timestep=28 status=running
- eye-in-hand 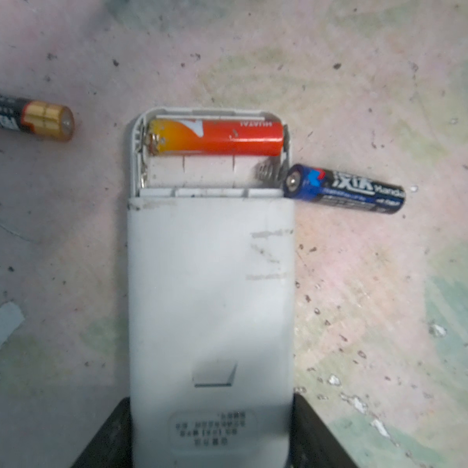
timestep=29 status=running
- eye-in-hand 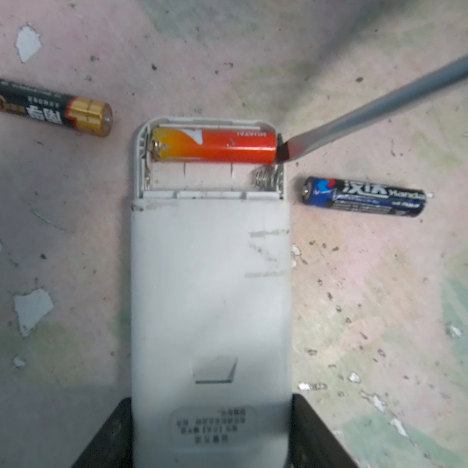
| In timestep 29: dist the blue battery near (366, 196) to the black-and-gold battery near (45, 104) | 12 centimetres |
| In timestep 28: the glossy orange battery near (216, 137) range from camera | 9 centimetres |
